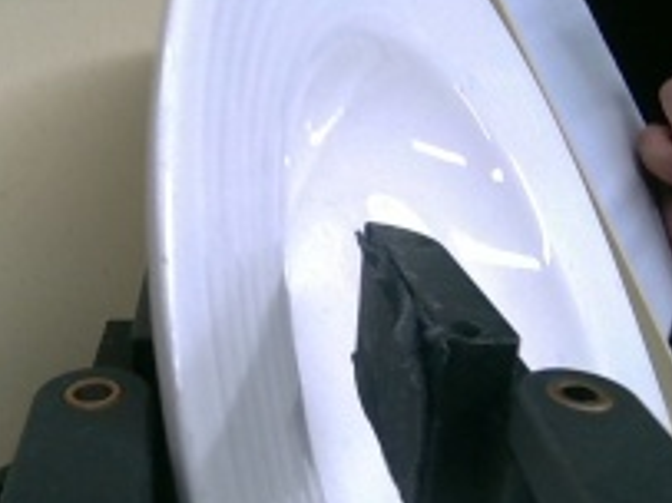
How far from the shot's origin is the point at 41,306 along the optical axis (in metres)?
0.102

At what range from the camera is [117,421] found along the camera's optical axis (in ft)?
0.223

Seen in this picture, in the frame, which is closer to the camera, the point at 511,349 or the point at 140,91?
the point at 511,349

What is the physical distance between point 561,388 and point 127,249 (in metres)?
0.073

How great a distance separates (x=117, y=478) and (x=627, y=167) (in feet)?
1.361

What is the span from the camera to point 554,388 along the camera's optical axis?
3.08 inches

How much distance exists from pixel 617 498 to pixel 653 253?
14.99 inches

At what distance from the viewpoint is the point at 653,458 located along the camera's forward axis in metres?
0.069

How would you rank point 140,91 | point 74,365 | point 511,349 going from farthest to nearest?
point 140,91 → point 74,365 → point 511,349

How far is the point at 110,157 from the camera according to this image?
0.403 feet

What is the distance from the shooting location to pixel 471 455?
83mm

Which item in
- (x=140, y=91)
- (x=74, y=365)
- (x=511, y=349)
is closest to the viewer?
(x=511, y=349)

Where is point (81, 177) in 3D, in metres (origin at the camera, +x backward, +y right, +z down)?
(-0.116, -0.043, -0.013)

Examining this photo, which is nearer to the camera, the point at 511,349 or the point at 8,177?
the point at 511,349

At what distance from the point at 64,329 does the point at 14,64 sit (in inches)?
1.77

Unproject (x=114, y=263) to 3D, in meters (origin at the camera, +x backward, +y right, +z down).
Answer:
(-0.116, -0.037, 0.002)

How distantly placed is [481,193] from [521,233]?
0.020m

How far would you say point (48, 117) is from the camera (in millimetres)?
114

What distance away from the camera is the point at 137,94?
5.26 inches

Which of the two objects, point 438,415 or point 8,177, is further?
point 8,177

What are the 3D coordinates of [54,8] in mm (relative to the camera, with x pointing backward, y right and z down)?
(-123, -50, -44)

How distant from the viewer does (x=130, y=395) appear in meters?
0.073

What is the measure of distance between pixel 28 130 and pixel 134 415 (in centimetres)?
6.2
